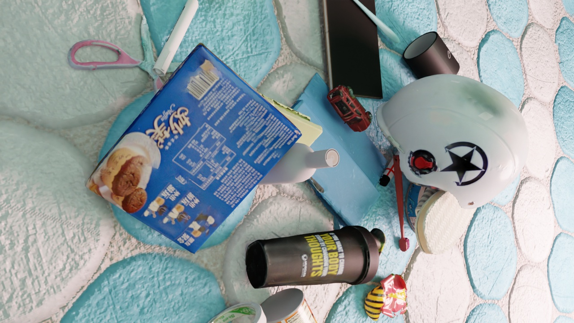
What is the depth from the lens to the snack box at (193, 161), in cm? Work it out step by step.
Edge pixels: (249, 85), (134, 218)
True span across the line of sight ≈ 21.2 cm
Span in the image = sqrt((249 - 134)^2 + (218 - 85)^2) = 176 px
Focal length ≈ 410 px
Distance from the camera = focal length * true span / span in the image = 410 * 21.2 / 176 = 49.4 cm
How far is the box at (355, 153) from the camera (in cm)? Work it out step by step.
Edge pixels: (293, 104), (373, 205)
True span across the line of sight ≈ 21.9 cm
Span in the image = sqrt((373 - 293)^2 + (205 - 104)^2) = 129 px
Distance from the camera = focal length * true span / span in the image = 410 * 21.9 / 129 = 69.6 cm
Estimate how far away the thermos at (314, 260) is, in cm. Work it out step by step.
Edge pixels: (245, 258), (380, 253)
True span across the line of sight ≈ 21.0 cm
Span in the image = sqrt((380 - 245)^2 + (258 - 253)^2) = 135 px
Distance from the camera = focal length * true span / span in the image = 410 * 21.0 / 135 = 63.8 cm
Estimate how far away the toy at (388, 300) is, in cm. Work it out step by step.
Edge pixels: (391, 274), (391, 317)
True span across the line of sight ≈ 7.9 cm
Span in the image = 317 - 274 = 43 px
Distance from the camera = focal length * true span / span in the image = 410 * 7.9 / 43 = 75.3 cm
